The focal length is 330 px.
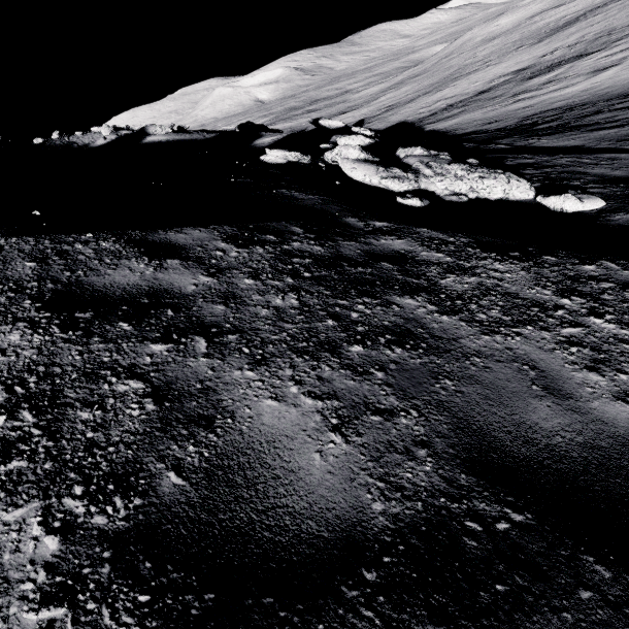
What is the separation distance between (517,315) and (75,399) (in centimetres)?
338

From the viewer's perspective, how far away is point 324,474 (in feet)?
5.54

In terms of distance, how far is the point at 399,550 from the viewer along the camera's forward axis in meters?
1.44

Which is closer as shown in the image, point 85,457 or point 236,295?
point 85,457

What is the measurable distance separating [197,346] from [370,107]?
61265 millimetres

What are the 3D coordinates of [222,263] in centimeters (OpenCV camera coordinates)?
(-93, -51, 337)

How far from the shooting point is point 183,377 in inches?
83.8

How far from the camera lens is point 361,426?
6.30 ft

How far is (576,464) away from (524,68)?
40456mm

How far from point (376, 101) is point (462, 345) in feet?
216

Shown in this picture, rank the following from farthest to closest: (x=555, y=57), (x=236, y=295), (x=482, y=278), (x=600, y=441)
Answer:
1. (x=555, y=57)
2. (x=482, y=278)
3. (x=236, y=295)
4. (x=600, y=441)

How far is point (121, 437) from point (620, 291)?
4.36 metres

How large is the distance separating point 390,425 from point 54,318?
100 inches

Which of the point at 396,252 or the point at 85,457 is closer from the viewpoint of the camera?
the point at 85,457

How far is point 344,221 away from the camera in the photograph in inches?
179

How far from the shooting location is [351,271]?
3408 mm

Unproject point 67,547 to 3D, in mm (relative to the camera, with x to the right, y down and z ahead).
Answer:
(-1040, 983, 1395)

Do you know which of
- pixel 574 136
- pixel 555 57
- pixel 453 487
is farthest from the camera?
pixel 555 57

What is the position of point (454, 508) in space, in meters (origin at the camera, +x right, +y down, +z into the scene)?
(0.69, 0.96, 1.59)

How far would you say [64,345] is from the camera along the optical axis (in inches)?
90.2

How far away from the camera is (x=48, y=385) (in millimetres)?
2031

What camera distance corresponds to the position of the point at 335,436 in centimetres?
186

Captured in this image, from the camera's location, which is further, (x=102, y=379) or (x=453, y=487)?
(x=102, y=379)
